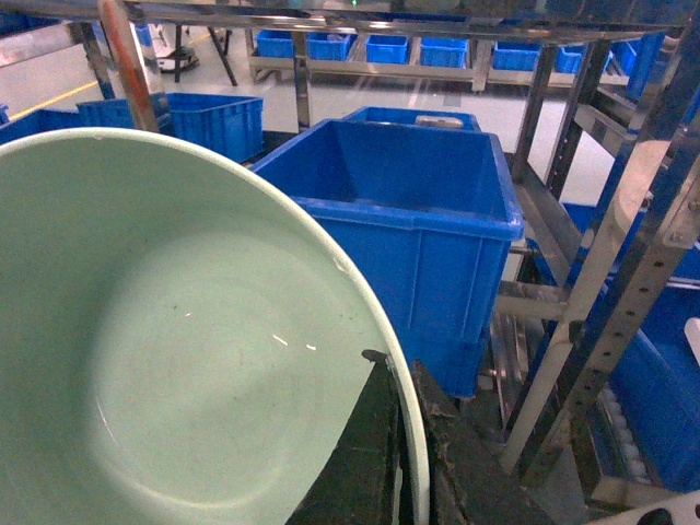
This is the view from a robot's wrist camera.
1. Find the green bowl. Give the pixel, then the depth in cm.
(185, 339), 12.1 centimeters
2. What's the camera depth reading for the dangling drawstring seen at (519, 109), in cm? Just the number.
not in this picture
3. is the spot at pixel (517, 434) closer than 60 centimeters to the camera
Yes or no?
no
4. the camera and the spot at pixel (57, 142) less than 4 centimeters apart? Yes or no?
no
